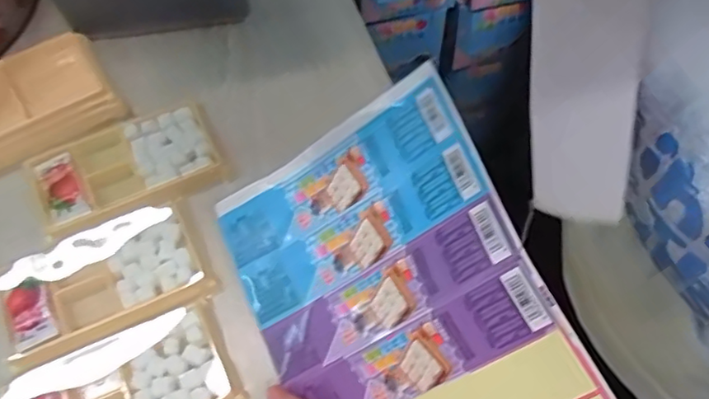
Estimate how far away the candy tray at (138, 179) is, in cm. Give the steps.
Edges: (38, 203), (215, 141)
Actual size ≈ 13.7 cm
Apparent size = √((215 - 38)² + (203 - 141)²) = 188 px
Focal length ≈ 570 px
Distance from the camera = focal length · actual size / apparent size = 570 · 13.7 / 188 = 41.5 cm
